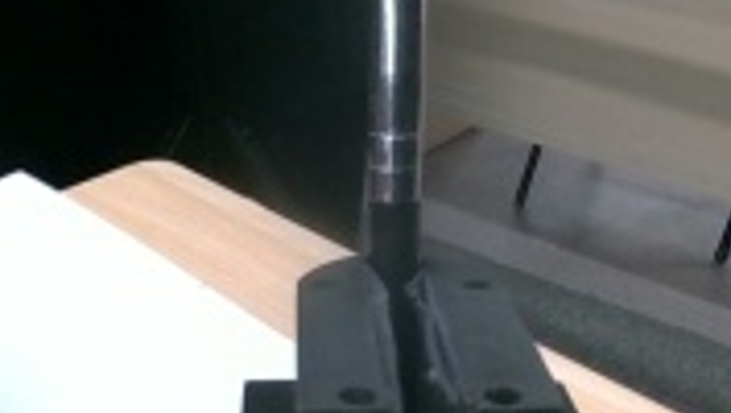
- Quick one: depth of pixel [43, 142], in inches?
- 39.6 inches from the camera.
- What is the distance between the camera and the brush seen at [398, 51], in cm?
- 10.8 centimetres from the camera.
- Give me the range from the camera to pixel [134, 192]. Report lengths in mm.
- I'd say 584 millimetres.
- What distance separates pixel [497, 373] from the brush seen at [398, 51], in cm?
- Estimated: 4.4 centimetres.
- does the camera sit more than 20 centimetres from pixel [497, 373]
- no
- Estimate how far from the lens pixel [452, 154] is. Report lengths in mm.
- 2140 millimetres.
